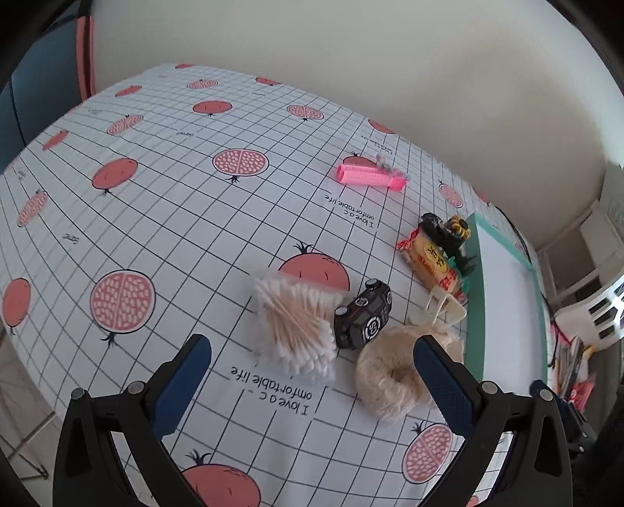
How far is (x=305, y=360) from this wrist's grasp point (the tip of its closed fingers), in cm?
3.3

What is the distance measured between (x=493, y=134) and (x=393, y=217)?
15.46 inches

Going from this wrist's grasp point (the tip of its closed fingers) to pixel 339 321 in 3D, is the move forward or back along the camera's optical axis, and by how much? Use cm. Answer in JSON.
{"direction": "forward", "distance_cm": 4.0}

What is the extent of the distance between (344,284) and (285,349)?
3.47 inches

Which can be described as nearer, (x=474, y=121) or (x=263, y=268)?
(x=263, y=268)

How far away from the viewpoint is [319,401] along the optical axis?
160mm

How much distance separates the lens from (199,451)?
117mm

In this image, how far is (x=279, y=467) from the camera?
0.126m

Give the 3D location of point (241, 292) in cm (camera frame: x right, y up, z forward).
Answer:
(-5.5, -2.0, 18.5)

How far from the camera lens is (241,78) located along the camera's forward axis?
39.9 cm

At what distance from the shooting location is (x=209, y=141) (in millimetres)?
264

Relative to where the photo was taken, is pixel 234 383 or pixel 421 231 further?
pixel 421 231

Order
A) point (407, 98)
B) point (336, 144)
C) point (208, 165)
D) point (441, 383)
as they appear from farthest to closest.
1. point (407, 98)
2. point (336, 144)
3. point (208, 165)
4. point (441, 383)

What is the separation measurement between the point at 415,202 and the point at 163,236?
12.58 inches

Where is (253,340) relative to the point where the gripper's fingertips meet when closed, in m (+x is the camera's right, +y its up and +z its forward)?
(-0.043, -0.020, 0.039)

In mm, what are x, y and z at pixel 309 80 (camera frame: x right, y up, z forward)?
(-3, 413, 413)

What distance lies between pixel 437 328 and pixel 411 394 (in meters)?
0.062

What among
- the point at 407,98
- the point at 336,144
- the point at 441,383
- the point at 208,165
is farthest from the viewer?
the point at 407,98

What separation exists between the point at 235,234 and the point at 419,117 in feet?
1.534

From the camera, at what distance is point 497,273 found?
30.5 centimetres

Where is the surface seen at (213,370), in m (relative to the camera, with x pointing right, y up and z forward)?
(-0.070, -0.074, 0.150)

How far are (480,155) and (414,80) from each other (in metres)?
0.228

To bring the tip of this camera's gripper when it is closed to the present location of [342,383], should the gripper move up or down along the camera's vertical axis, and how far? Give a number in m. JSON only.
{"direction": "down", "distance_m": 0.056}

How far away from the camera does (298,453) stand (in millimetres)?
135

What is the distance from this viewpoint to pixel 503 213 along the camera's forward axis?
44.3 centimetres

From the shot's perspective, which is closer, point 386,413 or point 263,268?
point 386,413

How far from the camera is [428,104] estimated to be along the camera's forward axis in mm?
377
